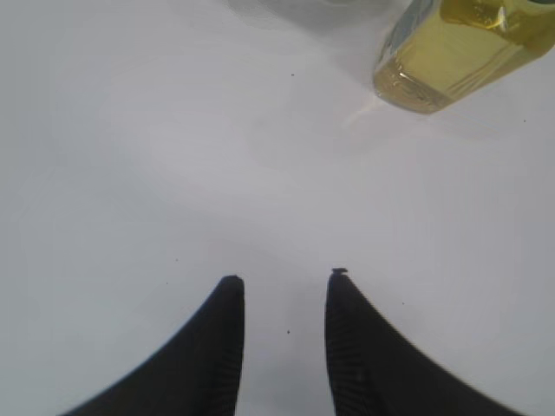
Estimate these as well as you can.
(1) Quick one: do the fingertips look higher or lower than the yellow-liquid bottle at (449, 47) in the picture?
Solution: The fingertips are lower in the picture.
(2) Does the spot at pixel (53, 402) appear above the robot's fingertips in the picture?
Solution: No.
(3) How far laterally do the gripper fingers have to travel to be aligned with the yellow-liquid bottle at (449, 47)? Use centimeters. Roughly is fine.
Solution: Around 9 cm to the right.
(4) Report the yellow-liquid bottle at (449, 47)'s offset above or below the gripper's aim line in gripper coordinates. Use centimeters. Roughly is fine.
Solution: The gripper should go 6 cm up.
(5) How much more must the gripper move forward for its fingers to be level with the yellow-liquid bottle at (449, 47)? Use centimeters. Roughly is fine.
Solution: 14 cm.
